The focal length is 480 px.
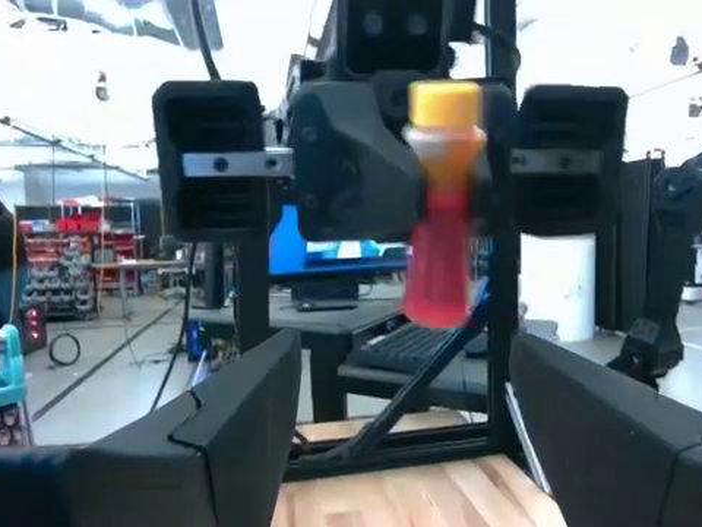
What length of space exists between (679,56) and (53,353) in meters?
6.127

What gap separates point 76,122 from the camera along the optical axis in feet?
15.750

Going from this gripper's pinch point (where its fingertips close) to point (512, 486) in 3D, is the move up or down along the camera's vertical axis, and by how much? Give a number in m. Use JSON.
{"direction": "down", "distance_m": 0.267}

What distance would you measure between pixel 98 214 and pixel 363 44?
5.466 m

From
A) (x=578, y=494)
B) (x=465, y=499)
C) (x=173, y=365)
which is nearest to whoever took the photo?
(x=578, y=494)

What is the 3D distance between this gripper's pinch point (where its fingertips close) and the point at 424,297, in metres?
0.023

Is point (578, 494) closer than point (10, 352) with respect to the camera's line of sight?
Yes

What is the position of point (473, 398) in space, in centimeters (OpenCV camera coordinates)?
(20.8, 23.0, 79.6)

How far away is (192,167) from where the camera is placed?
0.186 meters

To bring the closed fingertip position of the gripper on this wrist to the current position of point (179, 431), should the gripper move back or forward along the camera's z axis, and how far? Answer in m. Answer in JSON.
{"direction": "back", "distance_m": 0.046}

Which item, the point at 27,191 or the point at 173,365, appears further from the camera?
the point at 27,191

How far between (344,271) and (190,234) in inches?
36.63

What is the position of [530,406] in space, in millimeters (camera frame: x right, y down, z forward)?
(36, 29, 95)

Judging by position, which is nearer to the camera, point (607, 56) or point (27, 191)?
point (607, 56)

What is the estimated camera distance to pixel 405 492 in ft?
1.953

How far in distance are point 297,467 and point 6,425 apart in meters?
0.334

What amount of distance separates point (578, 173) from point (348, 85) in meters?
0.105

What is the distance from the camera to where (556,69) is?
14.266 ft

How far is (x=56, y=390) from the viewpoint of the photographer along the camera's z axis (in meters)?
3.392

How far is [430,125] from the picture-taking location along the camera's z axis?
113 millimetres

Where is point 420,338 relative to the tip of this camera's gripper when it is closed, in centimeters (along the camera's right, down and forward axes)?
(13.3, 13.8, 88.1)

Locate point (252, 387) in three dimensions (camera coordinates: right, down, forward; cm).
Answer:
(-1.6, 2.0, 7.6)

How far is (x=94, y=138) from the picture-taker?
4.878m

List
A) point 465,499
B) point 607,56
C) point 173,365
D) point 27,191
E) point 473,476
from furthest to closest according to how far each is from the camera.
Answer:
point 27,191 > point 607,56 > point 173,365 > point 473,476 > point 465,499

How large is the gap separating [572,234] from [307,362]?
2.693 feet

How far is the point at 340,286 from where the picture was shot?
3.964ft

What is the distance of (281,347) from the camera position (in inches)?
3.78
